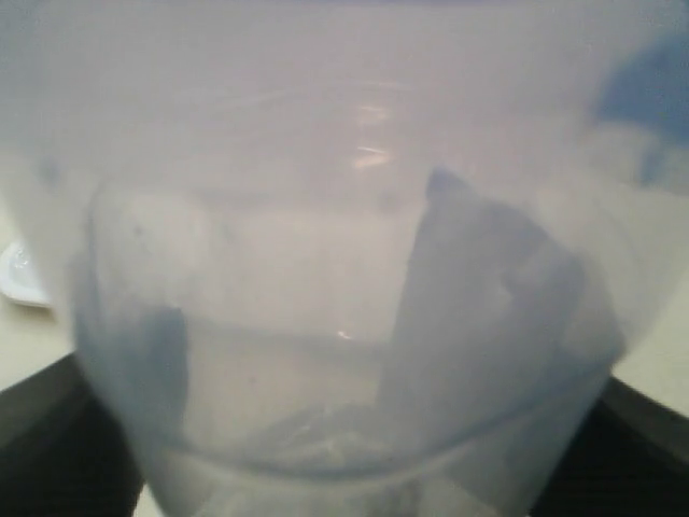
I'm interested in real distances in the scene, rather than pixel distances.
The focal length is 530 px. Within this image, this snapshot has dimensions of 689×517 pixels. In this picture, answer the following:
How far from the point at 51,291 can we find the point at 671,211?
292mm

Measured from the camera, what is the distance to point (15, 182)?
0.28m

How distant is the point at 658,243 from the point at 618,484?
206 mm

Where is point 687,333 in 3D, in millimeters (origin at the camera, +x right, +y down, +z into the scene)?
(135, 39, 210)

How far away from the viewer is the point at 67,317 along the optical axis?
0.22 metres

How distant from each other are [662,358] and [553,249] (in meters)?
0.06

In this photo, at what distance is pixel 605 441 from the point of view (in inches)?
3.14

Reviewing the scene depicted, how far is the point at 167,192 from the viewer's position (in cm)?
26.5

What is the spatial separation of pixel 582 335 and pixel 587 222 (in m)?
0.07

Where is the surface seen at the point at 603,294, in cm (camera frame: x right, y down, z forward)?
(11.0, 2.5, 22.5)

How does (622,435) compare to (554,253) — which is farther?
(554,253)

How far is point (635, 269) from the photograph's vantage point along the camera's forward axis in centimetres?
23.7

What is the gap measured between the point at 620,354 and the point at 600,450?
137mm

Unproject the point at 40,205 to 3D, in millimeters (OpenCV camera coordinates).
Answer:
(-150, -15, 266)

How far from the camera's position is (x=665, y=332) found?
210mm

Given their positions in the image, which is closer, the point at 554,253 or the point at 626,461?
the point at 626,461

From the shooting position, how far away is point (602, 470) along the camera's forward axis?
0.08 meters

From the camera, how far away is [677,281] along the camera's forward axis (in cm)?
23.1

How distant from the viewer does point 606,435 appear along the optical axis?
80 millimetres
